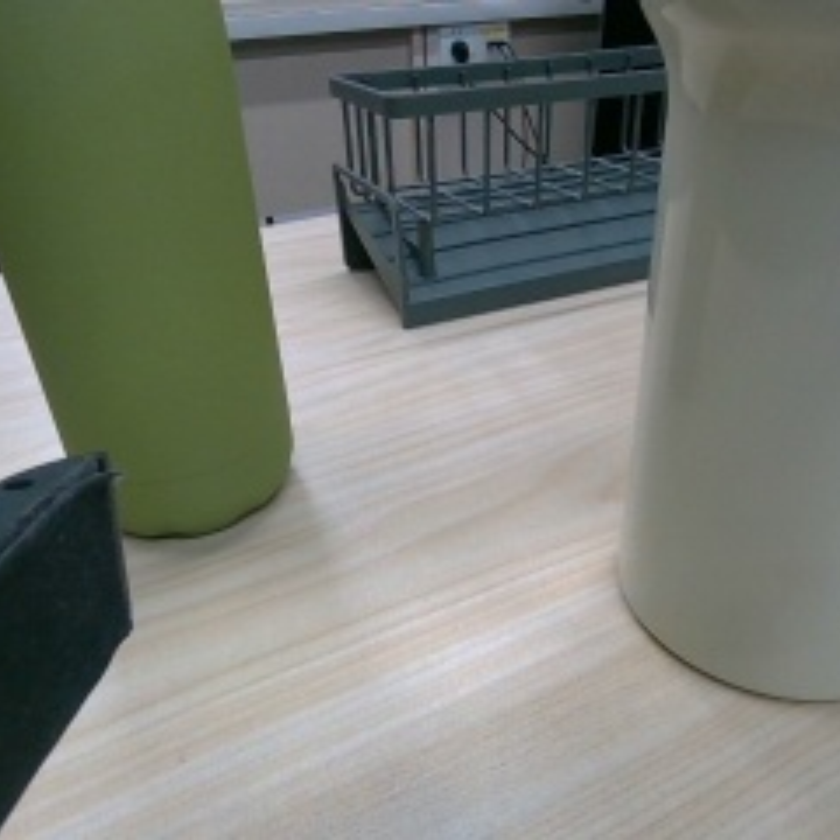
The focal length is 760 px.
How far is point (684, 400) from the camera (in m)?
0.157
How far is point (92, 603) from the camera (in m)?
0.087
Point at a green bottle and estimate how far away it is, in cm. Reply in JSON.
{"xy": [82, 82], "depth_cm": 16.7}
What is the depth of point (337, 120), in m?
1.648
